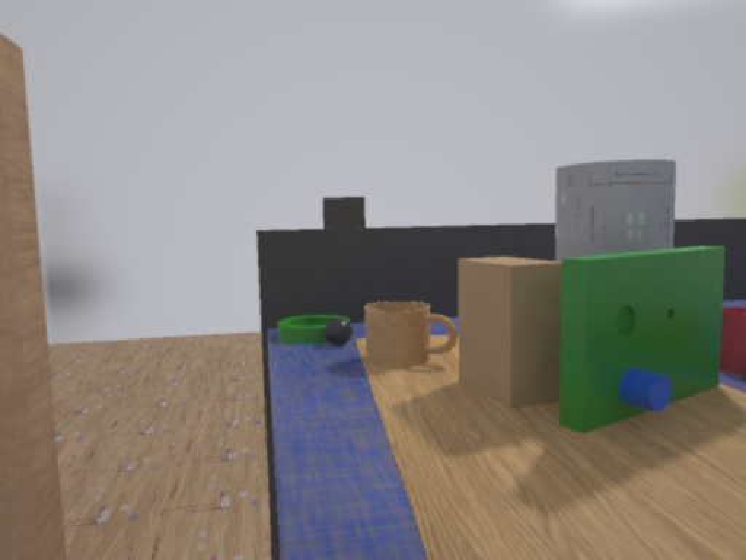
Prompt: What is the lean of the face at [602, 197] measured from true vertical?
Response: Approximately 0°.

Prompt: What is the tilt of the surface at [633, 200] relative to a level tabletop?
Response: Approximately 90°.

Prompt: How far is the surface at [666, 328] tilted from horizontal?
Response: Approximately 90°.

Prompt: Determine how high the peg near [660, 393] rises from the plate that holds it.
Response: Approximately 0.03 meters.

